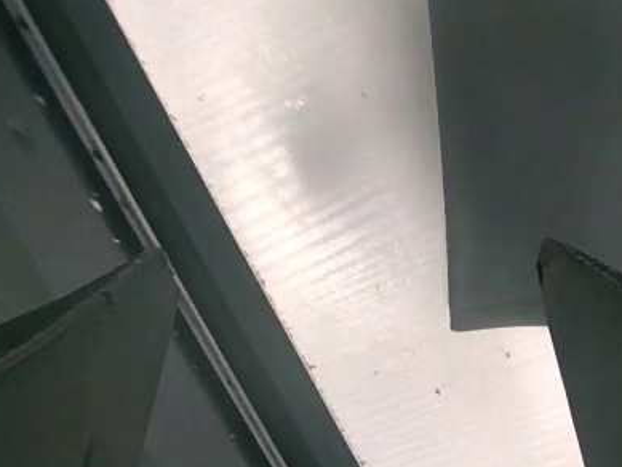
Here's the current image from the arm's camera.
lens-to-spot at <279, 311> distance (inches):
9.1
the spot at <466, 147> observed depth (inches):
7.7
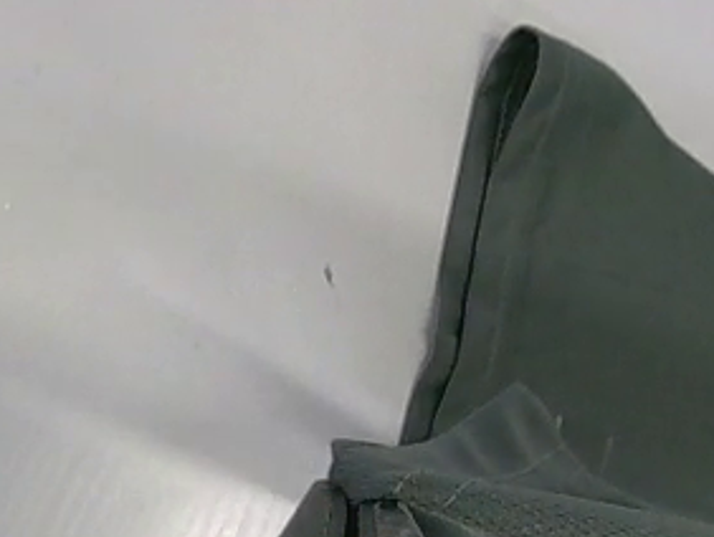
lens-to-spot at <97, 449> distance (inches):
11.7
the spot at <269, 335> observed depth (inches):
12.7
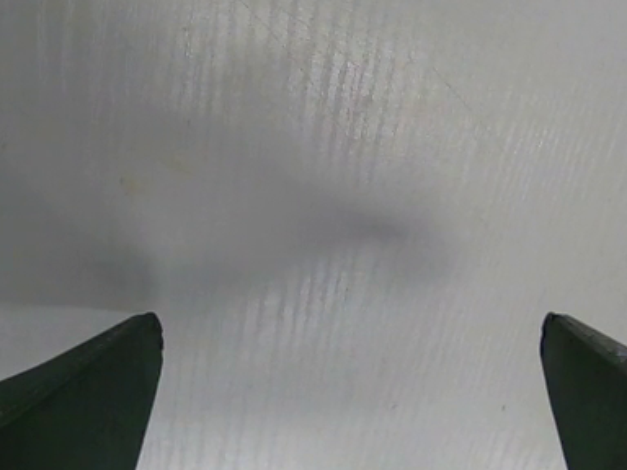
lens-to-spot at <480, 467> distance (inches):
8.2
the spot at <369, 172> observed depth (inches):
6.4
